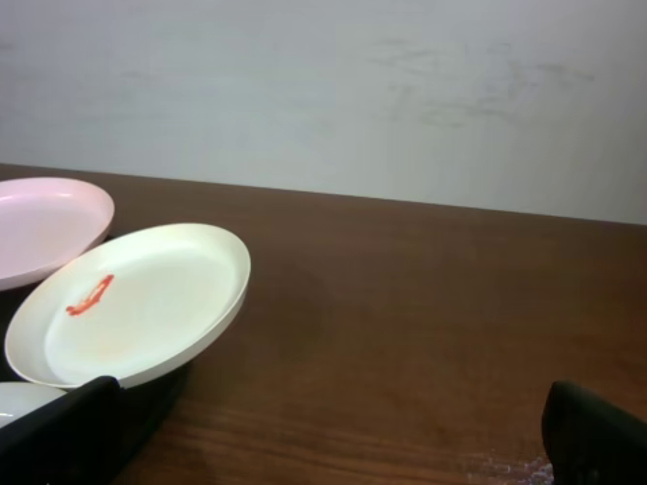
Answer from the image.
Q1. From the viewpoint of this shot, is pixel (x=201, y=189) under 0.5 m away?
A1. nope

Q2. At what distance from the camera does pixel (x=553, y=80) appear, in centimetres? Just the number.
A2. 51.9

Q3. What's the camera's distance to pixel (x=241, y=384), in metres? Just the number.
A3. 0.319

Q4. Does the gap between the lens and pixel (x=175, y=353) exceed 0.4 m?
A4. nope

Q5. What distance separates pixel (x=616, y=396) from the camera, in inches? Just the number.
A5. 12.6

